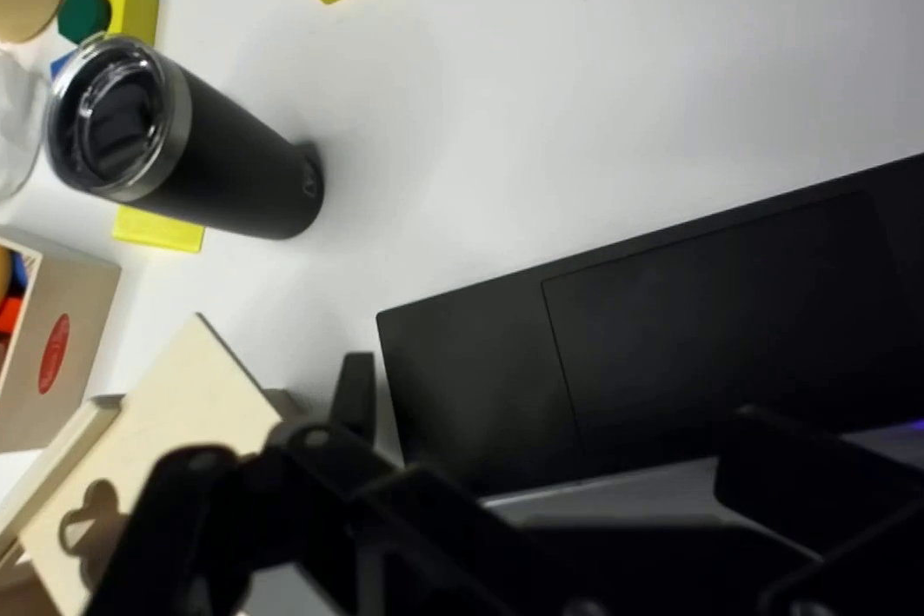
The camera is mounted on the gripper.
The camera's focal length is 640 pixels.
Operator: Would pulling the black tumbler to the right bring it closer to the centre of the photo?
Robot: Yes
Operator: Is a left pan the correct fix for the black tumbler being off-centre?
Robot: Yes
